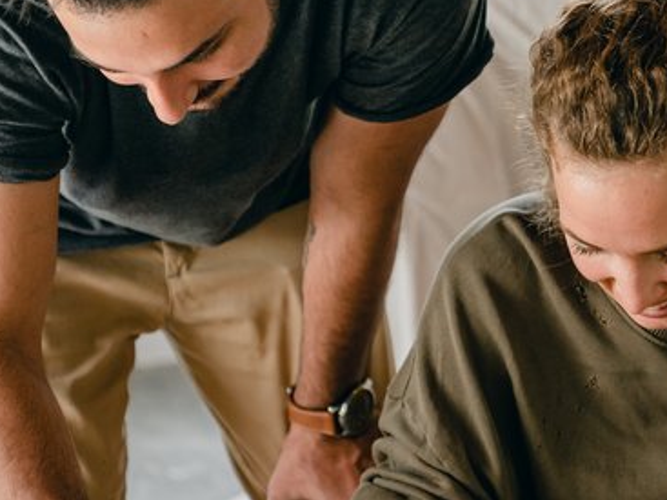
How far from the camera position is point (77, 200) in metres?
1.62

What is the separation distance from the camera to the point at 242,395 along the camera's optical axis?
1.88m

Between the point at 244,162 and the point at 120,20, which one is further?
the point at 244,162

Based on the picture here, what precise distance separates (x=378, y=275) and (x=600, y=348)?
388 millimetres

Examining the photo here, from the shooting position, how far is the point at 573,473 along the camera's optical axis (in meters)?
1.38

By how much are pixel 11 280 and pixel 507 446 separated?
1.31 feet

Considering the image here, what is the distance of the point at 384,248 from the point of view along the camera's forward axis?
5.59 feet

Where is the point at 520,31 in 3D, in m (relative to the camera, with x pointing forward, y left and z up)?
(2.43, -0.23, 0.27)

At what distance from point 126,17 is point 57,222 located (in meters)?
0.40

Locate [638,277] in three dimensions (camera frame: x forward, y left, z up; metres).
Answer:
(1.25, -0.20, -0.02)

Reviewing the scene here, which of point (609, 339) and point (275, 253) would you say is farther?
point (275, 253)

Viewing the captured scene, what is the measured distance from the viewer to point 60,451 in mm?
1478

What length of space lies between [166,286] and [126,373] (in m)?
0.11

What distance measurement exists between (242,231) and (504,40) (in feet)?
2.51

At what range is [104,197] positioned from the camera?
5.26ft

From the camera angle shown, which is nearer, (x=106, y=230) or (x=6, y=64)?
(x=6, y=64)

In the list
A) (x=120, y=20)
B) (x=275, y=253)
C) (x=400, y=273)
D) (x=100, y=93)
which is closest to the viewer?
(x=120, y=20)

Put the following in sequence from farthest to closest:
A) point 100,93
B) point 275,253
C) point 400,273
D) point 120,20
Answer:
point 400,273 > point 275,253 > point 100,93 > point 120,20

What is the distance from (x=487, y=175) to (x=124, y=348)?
666 mm

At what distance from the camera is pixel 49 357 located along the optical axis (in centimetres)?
176

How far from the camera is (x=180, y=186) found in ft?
5.25

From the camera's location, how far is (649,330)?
53.0 inches

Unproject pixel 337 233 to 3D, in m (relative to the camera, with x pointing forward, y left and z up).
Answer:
(1.69, 0.00, 0.01)
